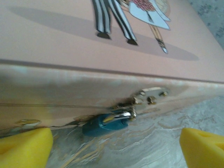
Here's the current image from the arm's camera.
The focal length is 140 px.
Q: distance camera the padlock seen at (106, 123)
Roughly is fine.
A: Roughly 9 cm
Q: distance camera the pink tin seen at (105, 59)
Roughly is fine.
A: Roughly 5 cm
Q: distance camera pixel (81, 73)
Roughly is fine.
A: Roughly 4 cm
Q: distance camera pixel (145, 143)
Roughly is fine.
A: Roughly 14 cm
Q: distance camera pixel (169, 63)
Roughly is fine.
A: Roughly 7 cm
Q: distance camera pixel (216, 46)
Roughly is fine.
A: Roughly 13 cm
